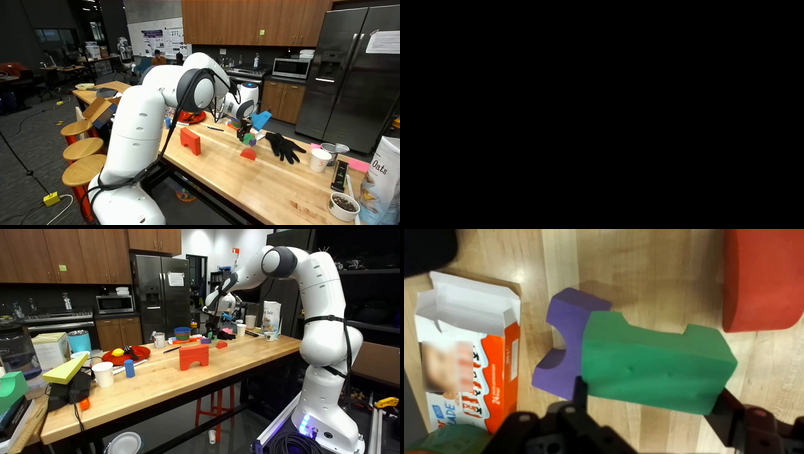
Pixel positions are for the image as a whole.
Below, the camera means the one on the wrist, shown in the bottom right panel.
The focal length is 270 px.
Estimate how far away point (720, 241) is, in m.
0.18
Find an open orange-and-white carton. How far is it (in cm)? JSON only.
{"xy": [505, 365], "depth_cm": 22.9}
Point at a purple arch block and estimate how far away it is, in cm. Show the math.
Location: (568, 335)
Edges: (545, 391), (585, 293)
Apparent span = sqrt((585 - 545)**2 + (391 - 293)**2) = 106 px
Actual span ~ 8.0 cm
Depth = focal length * actual span / apparent span = 270 * 8.0 / 106 = 20.4 cm
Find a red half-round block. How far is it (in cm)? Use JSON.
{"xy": [769, 280], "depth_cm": 14.7}
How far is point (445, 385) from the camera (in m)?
0.25
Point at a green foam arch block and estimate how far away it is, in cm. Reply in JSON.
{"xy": [656, 369], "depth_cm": 13.5}
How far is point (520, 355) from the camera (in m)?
0.25
